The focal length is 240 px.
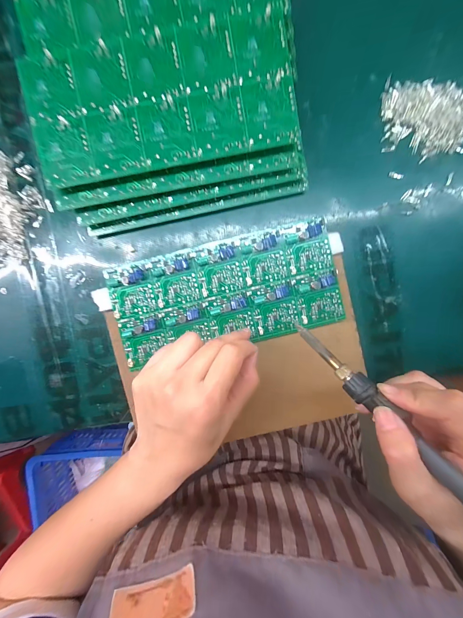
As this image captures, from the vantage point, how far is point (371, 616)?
13.2 cm

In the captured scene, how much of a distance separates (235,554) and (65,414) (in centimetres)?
21.8

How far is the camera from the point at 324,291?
0.805 ft

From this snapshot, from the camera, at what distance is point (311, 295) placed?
0.246m

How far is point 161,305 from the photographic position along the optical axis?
245mm

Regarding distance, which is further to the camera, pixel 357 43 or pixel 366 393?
pixel 357 43

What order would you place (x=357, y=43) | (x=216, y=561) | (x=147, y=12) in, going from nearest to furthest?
(x=216, y=561) → (x=147, y=12) → (x=357, y=43)

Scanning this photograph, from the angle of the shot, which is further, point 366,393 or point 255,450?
point 255,450

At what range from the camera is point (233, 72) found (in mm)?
204

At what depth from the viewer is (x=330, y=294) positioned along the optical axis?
0.806ft

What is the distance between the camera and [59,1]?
0.668 ft

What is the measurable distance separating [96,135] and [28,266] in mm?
151

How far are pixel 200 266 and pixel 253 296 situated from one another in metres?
0.062

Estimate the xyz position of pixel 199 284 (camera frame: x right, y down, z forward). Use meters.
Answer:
(-0.033, -0.025, 0.245)

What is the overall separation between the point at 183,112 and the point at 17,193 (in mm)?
190

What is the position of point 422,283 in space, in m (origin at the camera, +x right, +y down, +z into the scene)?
(0.202, -0.027, 0.256)

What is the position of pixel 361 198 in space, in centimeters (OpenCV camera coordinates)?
(13.6, -11.5, 25.2)

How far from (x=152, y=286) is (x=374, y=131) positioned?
27.5 cm

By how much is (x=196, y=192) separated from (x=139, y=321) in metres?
0.139

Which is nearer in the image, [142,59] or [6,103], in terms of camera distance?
[142,59]

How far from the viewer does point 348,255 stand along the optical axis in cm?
25.8

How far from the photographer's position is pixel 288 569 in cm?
14.9

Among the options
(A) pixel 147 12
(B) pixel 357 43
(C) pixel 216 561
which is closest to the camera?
(C) pixel 216 561
